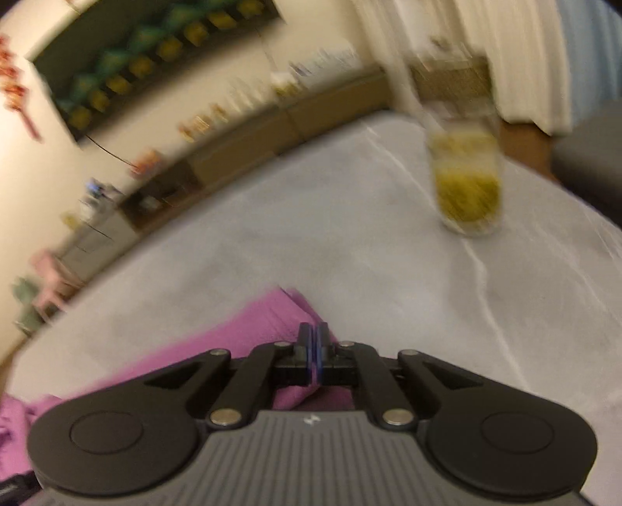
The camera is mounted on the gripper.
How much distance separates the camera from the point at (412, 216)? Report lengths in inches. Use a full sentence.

Relative to the camera, the point at (412, 216) sits at a depth of 9.9 in.

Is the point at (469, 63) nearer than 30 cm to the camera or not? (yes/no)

yes

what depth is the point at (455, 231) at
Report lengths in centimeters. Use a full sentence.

Relative to the camera, the point at (455, 231) sits at a depth of 21.8 cm.

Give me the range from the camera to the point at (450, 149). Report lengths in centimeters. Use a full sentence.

The distance from the camera to the point at (450, 149) is 17.5 cm.

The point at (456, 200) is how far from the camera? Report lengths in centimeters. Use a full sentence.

In camera coordinates, the point at (456, 200) has a depth of 19.9 cm.

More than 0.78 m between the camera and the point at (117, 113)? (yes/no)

yes

